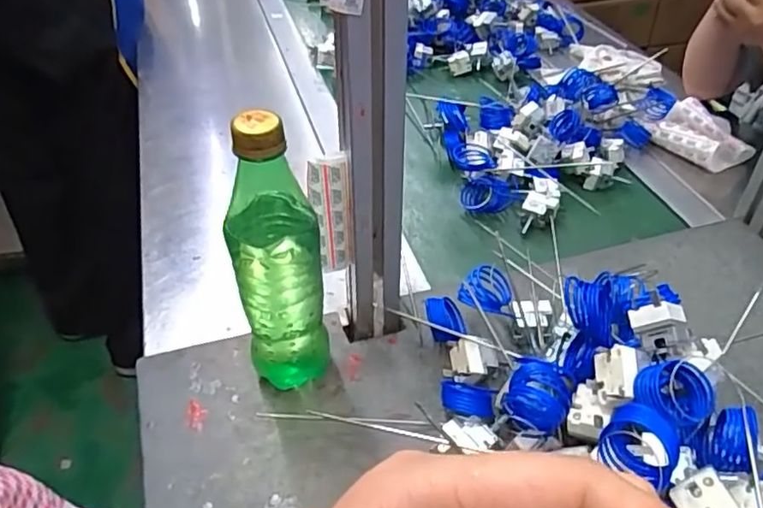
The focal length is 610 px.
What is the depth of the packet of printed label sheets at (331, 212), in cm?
48.3
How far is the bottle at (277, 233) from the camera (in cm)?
44.0
